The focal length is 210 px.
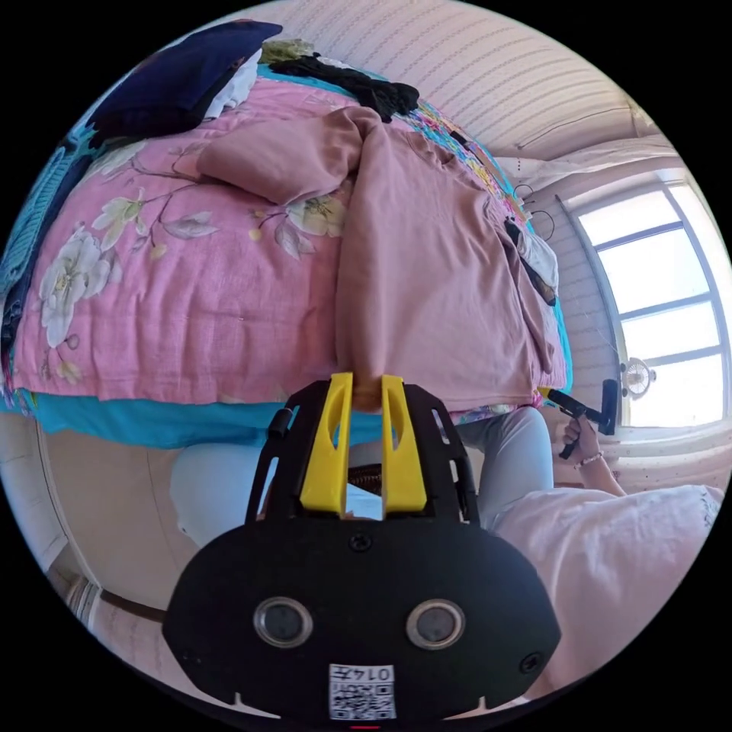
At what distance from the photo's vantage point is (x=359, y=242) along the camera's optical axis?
0.754ft

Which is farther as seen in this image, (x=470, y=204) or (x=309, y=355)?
(x=470, y=204)

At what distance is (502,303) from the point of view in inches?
16.20

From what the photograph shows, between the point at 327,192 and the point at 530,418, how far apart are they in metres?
0.726

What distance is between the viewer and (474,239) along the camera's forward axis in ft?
1.362

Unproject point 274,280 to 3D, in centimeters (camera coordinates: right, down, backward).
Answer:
(-9.7, -9.5, -19.6)

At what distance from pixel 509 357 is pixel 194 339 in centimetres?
53.3

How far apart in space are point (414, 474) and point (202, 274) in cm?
23.7

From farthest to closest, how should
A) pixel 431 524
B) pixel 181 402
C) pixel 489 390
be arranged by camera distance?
pixel 489 390, pixel 181 402, pixel 431 524

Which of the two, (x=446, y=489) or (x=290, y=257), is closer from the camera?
(x=446, y=489)

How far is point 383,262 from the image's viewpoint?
0.807 ft

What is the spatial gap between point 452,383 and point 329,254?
0.248 meters

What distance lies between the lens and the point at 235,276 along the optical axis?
175 mm

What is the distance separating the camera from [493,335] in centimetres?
37.8

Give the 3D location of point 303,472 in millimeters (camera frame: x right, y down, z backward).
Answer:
(-23, 34, -68)

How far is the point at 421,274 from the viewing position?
0.290 metres

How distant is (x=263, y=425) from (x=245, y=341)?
0.302ft

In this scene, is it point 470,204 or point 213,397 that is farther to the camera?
point 470,204

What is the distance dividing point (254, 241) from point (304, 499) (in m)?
0.245

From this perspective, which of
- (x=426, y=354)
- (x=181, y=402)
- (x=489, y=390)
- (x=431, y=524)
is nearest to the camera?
(x=431, y=524)

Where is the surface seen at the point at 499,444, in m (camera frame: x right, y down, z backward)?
(0.376, 0.205, -0.532)

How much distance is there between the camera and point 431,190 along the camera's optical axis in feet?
1.286

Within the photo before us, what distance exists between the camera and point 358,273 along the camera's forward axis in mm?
220
